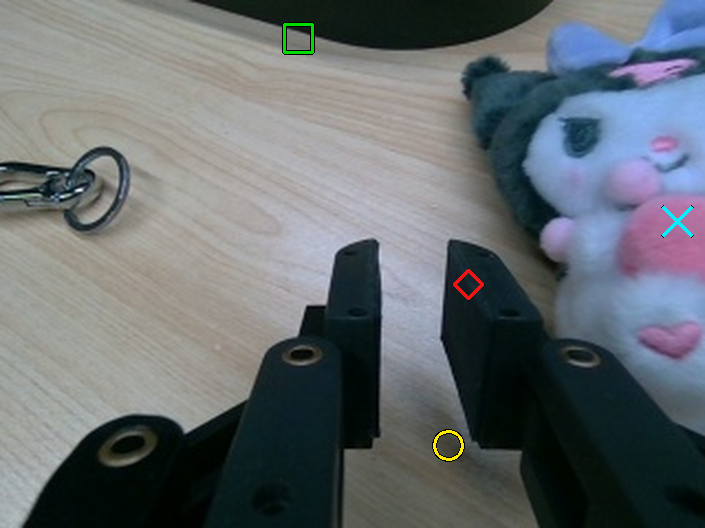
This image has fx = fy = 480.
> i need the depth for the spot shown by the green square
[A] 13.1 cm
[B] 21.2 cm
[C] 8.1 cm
B
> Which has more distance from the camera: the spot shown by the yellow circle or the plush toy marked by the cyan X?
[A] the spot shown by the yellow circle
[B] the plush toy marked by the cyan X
A
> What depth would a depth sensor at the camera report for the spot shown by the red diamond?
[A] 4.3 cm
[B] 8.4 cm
B
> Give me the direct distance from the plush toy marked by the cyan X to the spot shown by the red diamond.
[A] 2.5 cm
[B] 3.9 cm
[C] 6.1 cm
B
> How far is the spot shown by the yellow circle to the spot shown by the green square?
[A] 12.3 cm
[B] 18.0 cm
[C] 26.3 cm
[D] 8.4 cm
B
